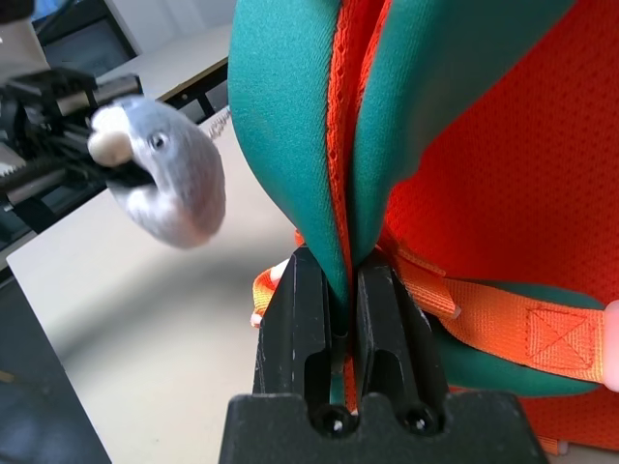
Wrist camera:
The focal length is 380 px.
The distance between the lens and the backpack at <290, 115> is 0.10 m.
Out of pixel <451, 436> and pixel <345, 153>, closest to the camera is pixel <451, 436>.
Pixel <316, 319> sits 0.09 m from the camera.
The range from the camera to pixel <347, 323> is 0.10 m.
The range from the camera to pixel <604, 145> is 0.14 m.
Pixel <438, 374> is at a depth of 0.08 m.
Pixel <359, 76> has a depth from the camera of 0.09 m.
